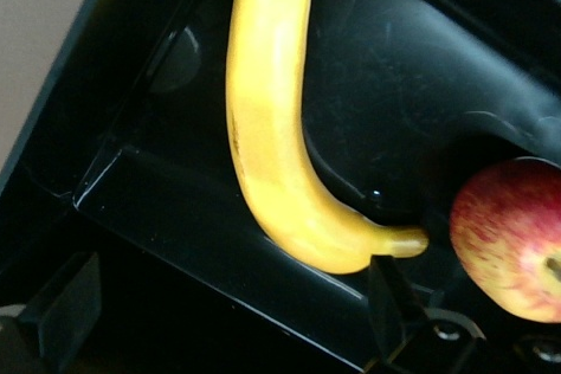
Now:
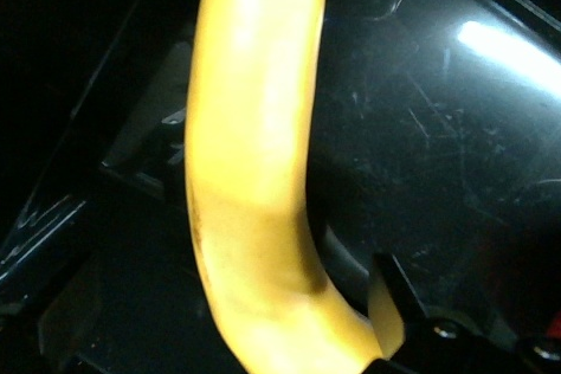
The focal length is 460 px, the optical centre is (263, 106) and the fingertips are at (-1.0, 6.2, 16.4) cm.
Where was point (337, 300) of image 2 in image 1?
[322, 188]
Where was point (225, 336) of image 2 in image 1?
[253, 208]
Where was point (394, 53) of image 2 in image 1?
[354, 27]
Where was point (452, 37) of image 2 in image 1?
[392, 15]
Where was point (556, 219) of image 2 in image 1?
[459, 131]
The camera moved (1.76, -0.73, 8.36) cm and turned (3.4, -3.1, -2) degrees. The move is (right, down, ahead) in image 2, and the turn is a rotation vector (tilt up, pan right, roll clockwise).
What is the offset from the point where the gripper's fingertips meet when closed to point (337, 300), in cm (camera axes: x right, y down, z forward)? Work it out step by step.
Match in image 1: (322, 188)
Lens distortion: small
With the camera's turn undone = (322, 188) rotated by (-3.4, 3.1, 2) degrees = (345, 220)
Disparity in y = 220 - 300 = -80 px
Pixels from centre = 220 - 106 = 114 px
Depth = (focal length * move down - pixels from centre * move ahead) / disparity = (460 * (-0.73) - 114 * 8.36) / (-80) = (-335.8 - 953.04) / (-80) = -1288.84 / (-80) = 16.1 cm
Right of the camera = (x - centre x) * depth / focal length = (337 - 263) * 16.1 / 460 = 2.6 cm
Down from the camera = (y - centre y) * depth / focal length = (300 - 106) * 16.1 / 460 = 6.8 cm
From the fingertips = (right, down, depth) - fingertips = (2.6, 6.8, 16.1) - (-1.0, 6.2, 16.4) = (3.6, 0.6, -0.3) cm
Is that point where the fingertips would close? maybe
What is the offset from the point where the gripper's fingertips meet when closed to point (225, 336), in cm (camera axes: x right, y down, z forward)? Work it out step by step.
Match in image 1: (253, 208)
Lens distortion: small
With the camera's turn undone = (253, 208) rotated by (-3.4, 3.1, 2) degrees = (274, 237)
Disparity in y = 237 - 336 = -99 px
Pixels from centre = 237 - 106 = 131 px
Depth = (focal length * move down - pixels from centre * move ahead) / disparity = (460 * (-0.73) - 131 * 8.36) / (-99) = (-335.8 - 1095.16) / (-99) = -1430.96 / (-99) = 14.5 cm
Right of the camera = (x - centre x) * depth / focal length = (225 - 263) * 14.5 / 460 = -1.2 cm
Down from the camera = (y - centre y) * depth / focal length = (336 - 106) * 14.5 / 460 = 7.2 cm
From the fingertips = (right, down, depth) - fingertips = (-1.2, 7.2, 14.5) - (-1.0, 6.2, 16.4) = (-0.2, 1.0, -1.9) cm
Is that point where the fingertips would close? yes
